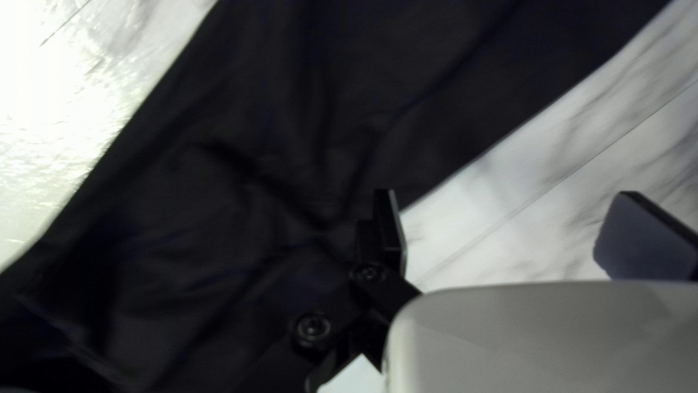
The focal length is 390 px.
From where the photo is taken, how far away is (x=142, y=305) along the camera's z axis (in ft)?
0.864

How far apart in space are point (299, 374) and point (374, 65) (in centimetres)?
21.4

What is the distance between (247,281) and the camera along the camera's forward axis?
0.282 meters

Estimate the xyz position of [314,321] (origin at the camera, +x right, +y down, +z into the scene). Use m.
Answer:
(-0.006, 0.030, 0.094)

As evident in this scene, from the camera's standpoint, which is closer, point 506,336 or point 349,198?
point 506,336

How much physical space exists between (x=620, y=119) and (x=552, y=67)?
86 mm

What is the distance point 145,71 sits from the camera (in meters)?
0.243

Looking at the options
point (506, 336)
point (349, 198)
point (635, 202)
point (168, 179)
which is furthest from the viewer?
point (349, 198)

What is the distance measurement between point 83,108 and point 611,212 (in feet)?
0.953

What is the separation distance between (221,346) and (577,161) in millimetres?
319

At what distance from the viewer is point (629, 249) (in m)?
0.132

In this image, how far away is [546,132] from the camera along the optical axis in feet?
0.993

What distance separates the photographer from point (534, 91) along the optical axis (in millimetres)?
281

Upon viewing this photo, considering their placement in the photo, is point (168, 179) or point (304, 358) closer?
point (304, 358)

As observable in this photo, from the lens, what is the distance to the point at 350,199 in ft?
0.914

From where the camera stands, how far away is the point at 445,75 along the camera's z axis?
26.0cm

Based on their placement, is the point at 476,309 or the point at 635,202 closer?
the point at 476,309

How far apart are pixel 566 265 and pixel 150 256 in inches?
13.74

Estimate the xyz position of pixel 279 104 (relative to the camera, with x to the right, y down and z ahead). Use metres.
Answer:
(-0.039, -0.059, 0.246)

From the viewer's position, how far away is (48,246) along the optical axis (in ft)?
0.867

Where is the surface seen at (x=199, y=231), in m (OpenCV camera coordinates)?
(-0.092, 0.023, 0.252)

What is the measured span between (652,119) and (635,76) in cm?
4.4

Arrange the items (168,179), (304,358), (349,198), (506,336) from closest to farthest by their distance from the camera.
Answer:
(506,336) < (304,358) < (168,179) < (349,198)
